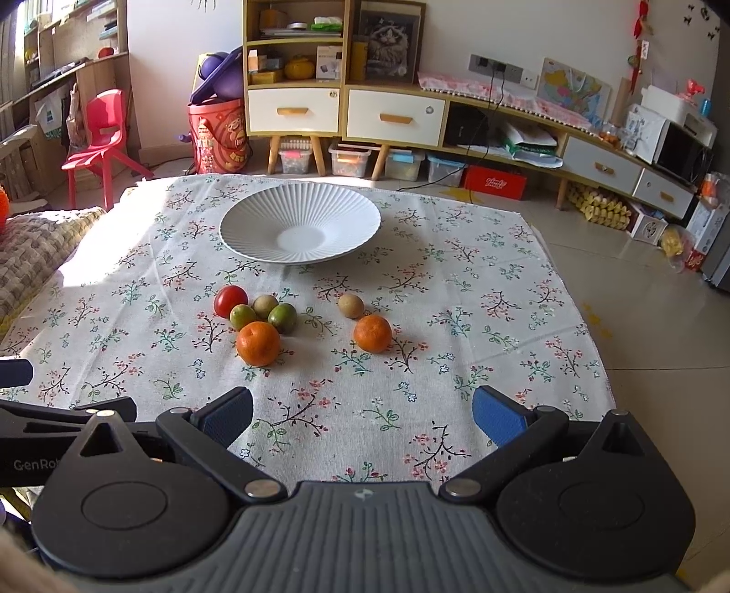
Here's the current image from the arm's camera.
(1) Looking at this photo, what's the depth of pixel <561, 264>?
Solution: 43.2 inches from the camera.
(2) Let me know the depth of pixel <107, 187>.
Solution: The camera is 41.1 inches from pixel <107, 187>.
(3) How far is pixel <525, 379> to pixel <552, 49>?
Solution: The distance is about 61.9 inches.
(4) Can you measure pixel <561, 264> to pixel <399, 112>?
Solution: That's roughly 32.3 inches.
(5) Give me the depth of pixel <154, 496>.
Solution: Roughly 1.8 inches.
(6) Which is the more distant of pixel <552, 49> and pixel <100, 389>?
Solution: I think pixel <552, 49>.
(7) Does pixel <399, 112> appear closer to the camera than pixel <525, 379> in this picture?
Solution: nope
